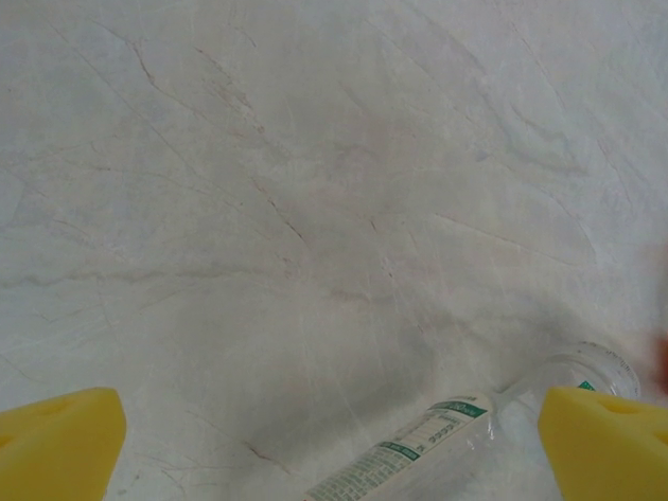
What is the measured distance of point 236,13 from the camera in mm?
222

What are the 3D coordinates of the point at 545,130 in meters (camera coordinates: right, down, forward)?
(0.141, -0.080, 0.277)

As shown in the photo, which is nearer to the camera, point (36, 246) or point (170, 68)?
point (36, 246)

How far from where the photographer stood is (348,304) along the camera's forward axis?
0.209m

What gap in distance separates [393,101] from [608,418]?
20.6 cm

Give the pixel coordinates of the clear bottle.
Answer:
(419, 468)

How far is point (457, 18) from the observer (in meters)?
0.272

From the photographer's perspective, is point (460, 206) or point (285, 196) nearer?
point (285, 196)

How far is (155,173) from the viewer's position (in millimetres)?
192

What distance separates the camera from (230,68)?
0.703ft

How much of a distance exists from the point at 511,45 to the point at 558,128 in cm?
6.5

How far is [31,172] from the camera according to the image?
176 millimetres

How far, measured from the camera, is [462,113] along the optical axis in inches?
10.12

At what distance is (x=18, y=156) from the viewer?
0.175 meters

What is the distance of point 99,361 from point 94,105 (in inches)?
4.56

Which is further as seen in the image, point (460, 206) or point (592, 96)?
point (592, 96)

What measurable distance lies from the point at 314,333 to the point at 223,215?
2.81 inches

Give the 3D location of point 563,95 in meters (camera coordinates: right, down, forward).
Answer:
(0.160, -0.108, 0.290)
